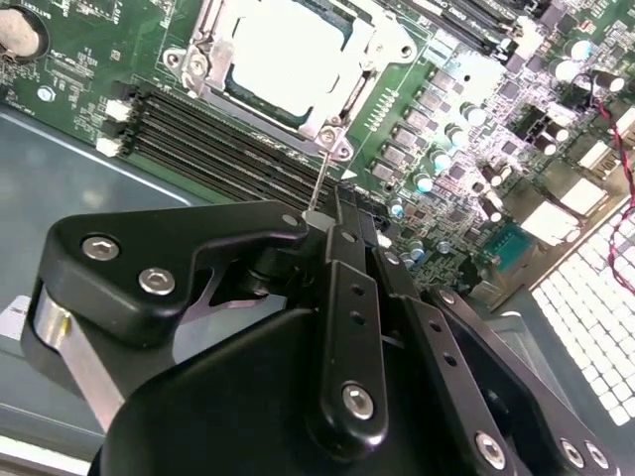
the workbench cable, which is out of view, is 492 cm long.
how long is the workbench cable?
492 cm

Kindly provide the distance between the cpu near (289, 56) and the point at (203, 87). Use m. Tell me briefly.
roughly 0.044 metres

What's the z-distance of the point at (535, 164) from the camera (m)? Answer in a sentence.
The depth is 0.205 metres.

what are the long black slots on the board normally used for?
they normally hold sticks of computer memory.

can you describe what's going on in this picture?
a black robotic hand is reaching over a green computer board and holding a thin metal tool near the corner of the processor's metal frame. the board is covered in slots and small components, and it sits in a grey metal case.

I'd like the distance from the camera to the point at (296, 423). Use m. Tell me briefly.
About 0.062 metres from the camera.

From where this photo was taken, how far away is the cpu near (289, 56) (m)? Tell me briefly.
Somewhere near 0.175 metres.

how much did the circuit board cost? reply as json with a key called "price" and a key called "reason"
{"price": null, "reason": "can't tell the cost from a photo"}

